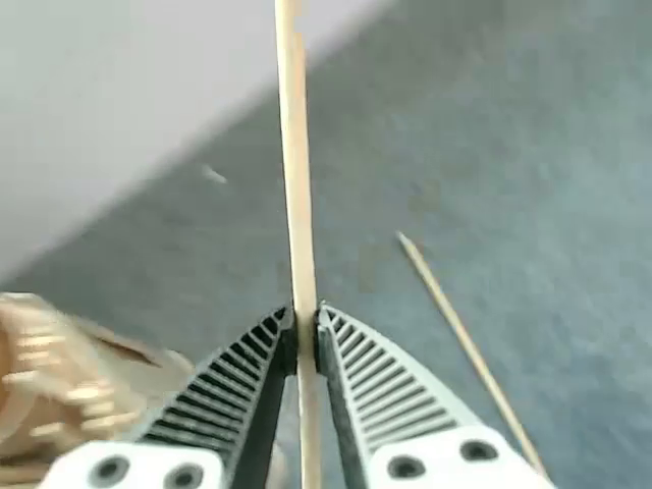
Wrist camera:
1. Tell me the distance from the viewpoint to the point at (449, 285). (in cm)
Maybe 35.7 cm.
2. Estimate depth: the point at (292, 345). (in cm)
That's 12.9 cm.
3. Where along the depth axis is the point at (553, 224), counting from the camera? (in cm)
That's 35.8 cm.
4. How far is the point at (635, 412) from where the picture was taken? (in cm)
The point at (635, 412) sits about 29.9 cm away.
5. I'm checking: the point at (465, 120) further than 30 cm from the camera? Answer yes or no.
Yes.
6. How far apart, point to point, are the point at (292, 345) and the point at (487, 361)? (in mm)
Close to 243 mm.
